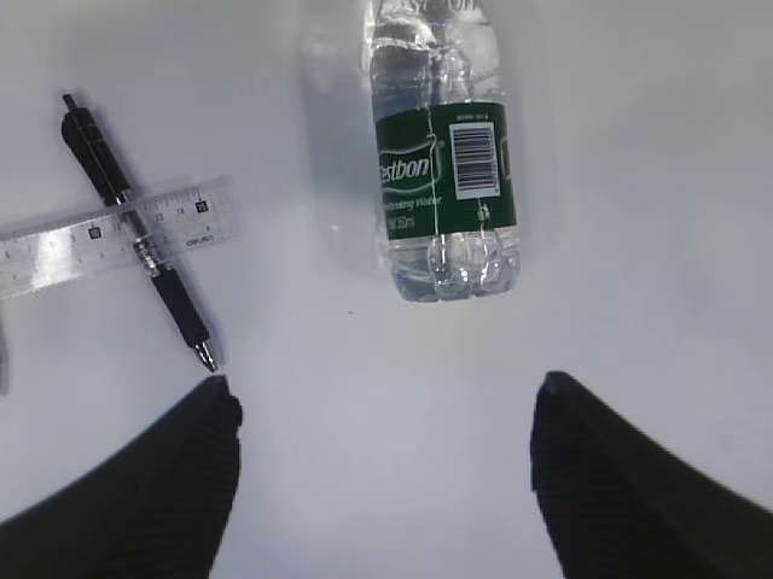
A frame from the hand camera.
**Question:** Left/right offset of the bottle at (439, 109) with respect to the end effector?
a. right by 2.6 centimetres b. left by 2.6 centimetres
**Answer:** a

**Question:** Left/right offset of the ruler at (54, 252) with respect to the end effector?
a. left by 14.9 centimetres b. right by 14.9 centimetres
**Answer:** a

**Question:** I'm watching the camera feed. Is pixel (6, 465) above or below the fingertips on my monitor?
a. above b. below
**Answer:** b

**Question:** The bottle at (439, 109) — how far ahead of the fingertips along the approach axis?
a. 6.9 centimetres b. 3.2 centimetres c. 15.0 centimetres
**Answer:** c

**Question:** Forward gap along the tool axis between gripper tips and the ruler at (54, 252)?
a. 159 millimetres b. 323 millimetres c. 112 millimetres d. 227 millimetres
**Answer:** a

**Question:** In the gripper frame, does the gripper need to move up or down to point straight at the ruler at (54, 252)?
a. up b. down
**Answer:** b

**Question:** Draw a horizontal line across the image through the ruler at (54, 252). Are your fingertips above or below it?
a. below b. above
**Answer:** a

